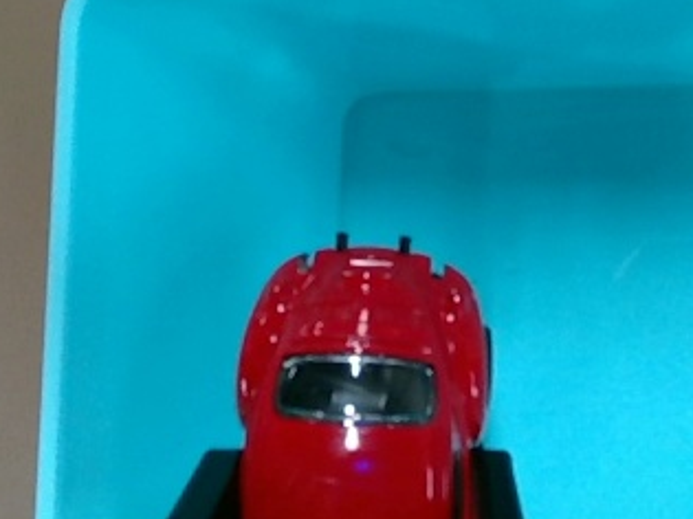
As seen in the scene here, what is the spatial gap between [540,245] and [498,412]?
0.049m

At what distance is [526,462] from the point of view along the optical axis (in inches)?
9.39

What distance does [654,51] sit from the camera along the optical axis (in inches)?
7.74

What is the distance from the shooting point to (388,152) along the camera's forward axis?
257mm

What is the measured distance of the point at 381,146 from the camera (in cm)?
25.8

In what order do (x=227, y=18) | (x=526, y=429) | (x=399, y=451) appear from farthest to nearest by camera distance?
(x=526, y=429) → (x=227, y=18) → (x=399, y=451)

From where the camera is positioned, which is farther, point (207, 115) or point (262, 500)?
point (207, 115)

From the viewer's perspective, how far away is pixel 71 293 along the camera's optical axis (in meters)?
0.174

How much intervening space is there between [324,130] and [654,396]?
0.396ft

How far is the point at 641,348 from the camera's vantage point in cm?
22.5

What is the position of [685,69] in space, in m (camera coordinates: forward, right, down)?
(0.208, 0.086, -0.048)

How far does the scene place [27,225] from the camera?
0.324 metres

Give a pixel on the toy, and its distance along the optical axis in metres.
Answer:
(359, 498), 0.142 metres

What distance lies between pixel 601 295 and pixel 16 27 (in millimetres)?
238

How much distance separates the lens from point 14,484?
326 mm

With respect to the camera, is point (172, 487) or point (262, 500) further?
point (172, 487)

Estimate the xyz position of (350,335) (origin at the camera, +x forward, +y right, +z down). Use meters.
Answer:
(0.148, 0.001, 0.013)

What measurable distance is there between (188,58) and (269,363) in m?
0.086
